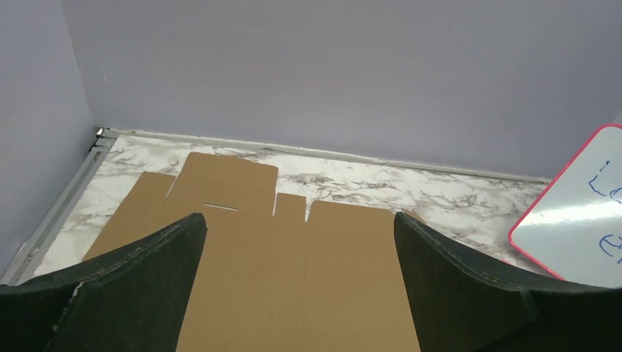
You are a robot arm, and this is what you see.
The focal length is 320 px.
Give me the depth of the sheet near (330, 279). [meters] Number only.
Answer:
0.486
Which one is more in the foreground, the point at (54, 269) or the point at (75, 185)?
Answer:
point at (54, 269)
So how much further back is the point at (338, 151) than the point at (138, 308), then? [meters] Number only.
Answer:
0.668
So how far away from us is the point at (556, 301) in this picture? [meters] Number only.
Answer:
0.051
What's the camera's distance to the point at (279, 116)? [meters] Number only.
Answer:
0.683
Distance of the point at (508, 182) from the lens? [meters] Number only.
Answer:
0.833
